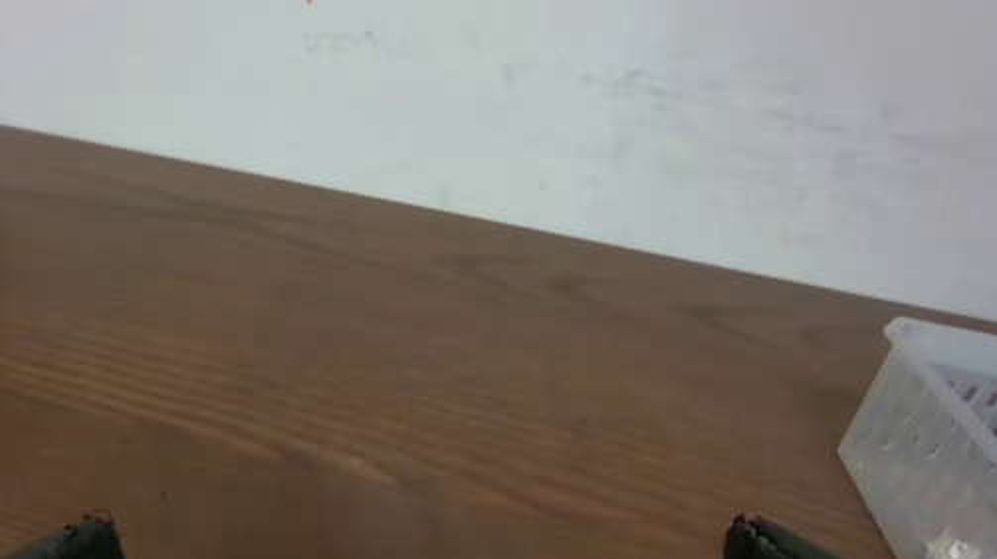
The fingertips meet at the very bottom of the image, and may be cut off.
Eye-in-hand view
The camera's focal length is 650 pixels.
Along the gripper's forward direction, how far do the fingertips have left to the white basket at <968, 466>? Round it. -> 16 cm
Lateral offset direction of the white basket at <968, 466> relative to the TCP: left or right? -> right
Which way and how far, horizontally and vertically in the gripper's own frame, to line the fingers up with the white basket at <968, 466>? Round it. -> right: 24 cm / down: 11 cm
